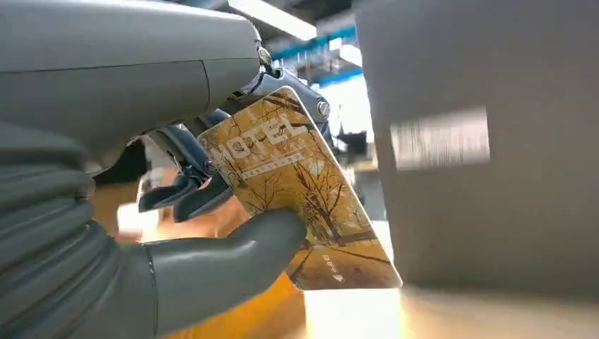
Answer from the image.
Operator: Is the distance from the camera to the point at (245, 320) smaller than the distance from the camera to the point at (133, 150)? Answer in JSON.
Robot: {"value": true}
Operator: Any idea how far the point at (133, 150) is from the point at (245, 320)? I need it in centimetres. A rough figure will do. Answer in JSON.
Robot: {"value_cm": 68}
